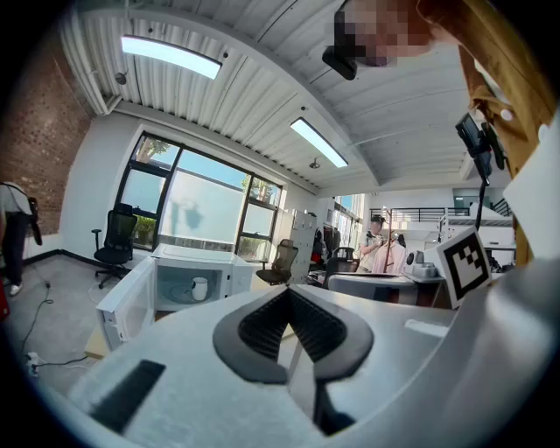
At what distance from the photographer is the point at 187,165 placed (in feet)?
7.57

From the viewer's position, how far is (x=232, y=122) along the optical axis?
6.537ft

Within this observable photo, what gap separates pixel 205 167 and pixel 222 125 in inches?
38.41

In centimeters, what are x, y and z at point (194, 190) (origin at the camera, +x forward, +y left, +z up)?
(244.3, 181.4, 65.6)

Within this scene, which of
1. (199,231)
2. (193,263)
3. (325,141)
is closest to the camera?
(193,263)

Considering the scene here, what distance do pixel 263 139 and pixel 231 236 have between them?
7.342 feet

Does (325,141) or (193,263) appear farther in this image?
(325,141)

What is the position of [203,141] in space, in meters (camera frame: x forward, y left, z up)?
(2.220, 1.586, 1.638)

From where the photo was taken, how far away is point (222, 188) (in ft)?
9.26

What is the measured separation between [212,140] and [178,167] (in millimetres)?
901

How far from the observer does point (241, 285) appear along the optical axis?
60.2cm

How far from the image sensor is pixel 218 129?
218.3 centimetres

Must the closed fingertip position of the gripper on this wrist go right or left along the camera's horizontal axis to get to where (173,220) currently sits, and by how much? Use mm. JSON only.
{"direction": "left", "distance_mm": 2141}

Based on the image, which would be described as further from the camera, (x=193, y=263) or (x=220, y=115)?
(x=220, y=115)

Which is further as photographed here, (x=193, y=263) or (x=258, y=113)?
(x=258, y=113)

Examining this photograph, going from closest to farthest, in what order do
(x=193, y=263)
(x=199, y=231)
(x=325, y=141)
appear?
(x=193, y=263) → (x=325, y=141) → (x=199, y=231)

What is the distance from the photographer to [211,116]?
6.064ft

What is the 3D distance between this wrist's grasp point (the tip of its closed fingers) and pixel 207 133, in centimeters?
310.3

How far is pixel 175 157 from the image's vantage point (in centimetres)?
211.2

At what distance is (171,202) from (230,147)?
1643mm

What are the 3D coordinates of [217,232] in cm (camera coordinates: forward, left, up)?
(278.7, 143.2, -24.1)

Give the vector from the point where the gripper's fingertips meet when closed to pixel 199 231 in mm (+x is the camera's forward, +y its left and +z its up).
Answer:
(2433, 1734, -157)

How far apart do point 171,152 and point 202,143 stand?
677 millimetres

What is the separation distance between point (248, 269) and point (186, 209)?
2523mm

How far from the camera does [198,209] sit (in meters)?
2.51

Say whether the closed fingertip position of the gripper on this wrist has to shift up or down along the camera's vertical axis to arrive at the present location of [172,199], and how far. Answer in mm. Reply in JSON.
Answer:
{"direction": "up", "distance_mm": 501}

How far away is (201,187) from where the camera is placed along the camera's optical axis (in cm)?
253.5
